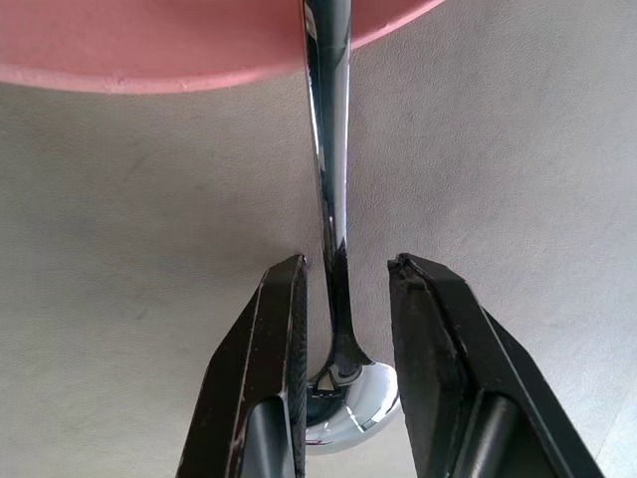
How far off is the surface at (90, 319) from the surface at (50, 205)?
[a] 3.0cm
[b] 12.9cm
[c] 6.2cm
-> a
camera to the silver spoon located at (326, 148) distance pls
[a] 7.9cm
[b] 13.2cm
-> a
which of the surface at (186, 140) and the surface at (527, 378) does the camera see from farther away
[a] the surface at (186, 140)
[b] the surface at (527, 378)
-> a
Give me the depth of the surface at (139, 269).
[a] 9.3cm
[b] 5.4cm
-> a
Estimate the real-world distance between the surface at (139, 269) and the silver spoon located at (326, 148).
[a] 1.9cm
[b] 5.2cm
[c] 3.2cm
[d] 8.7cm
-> b
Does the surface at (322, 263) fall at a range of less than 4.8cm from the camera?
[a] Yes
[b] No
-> b
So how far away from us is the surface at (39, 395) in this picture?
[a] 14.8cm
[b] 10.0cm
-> b
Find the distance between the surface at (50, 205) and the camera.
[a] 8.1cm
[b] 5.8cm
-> a
